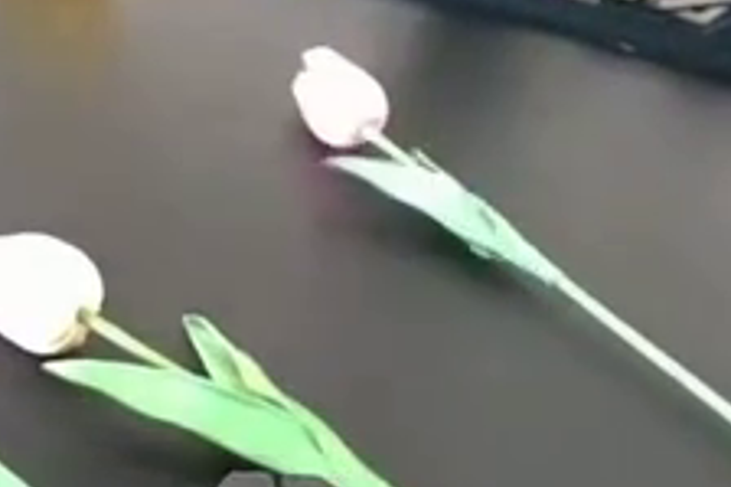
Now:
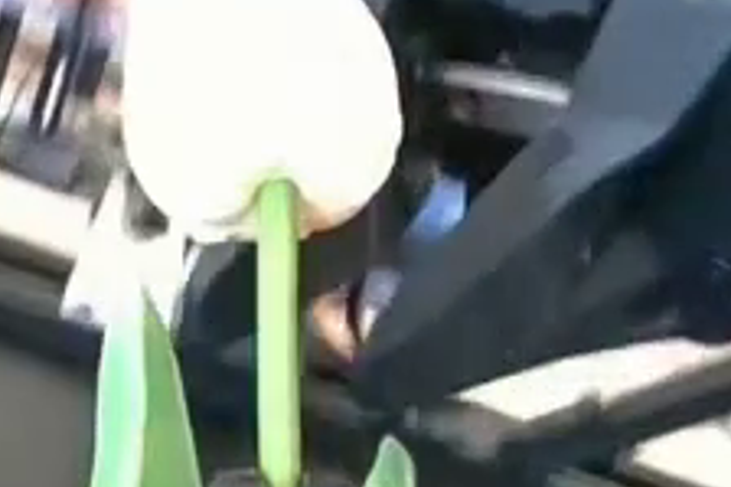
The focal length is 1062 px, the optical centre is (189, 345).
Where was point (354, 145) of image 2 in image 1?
out of view
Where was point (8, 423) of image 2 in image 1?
[315, 5]
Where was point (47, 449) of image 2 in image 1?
[345, 19]
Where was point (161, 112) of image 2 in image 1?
out of view
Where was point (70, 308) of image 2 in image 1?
out of view
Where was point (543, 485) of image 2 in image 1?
out of view
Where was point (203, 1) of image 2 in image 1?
out of view
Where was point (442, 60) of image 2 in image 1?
out of view
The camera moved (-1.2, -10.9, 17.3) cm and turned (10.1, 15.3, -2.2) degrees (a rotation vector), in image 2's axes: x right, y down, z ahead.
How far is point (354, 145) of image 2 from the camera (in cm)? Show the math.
In image 1: out of view, so can't triangulate
Estimated depth ≈ 11.3 cm
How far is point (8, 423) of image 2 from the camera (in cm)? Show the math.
In image 1: (315, 5)
Lens distortion: small
Without the rotation = (315, 5) rotated by (-10.1, -15.3, 2.2) degrees = (39, 202)
Parallax in y = 202 - 423 = -221 px
Pixels from centre = 202 - 345 = -143 px
Depth = (focal length × move down - pixels from centre × move ahead) / parallax = (1062 × (-10.9) - (-143) × 17.3) / (-221) = (-11575.8 - (-2473.9)) / (-221) = -9101.9 / (-221) = 41.2 cm
